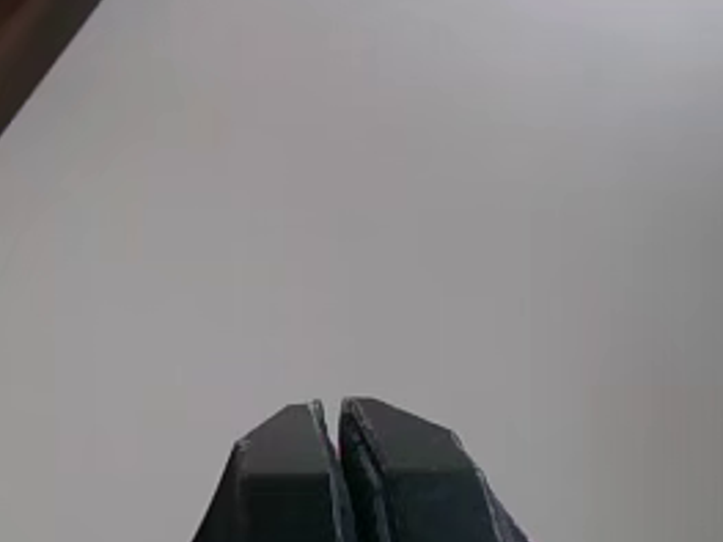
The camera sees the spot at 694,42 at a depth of 10.9 inches.
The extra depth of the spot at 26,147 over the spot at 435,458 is 6.0 inches.
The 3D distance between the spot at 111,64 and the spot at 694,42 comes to 5.5 inches.
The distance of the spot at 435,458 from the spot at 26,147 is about 7.0 inches.
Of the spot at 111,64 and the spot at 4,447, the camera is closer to the spot at 4,447.
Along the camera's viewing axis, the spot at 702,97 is 10.1 inches out.
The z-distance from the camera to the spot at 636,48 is 10.7 inches.
